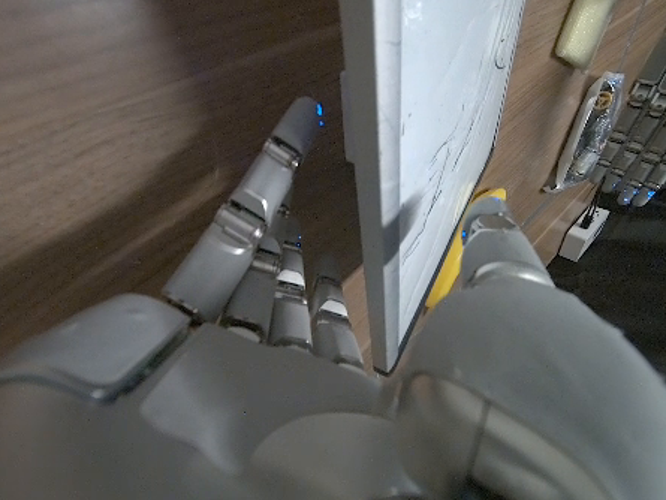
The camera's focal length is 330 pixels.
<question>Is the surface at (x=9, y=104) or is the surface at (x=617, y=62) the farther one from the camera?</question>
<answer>surface at (x=617, y=62)</answer>
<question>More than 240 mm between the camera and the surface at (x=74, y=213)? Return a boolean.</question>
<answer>false</answer>
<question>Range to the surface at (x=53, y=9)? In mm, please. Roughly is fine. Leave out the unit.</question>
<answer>117</answer>
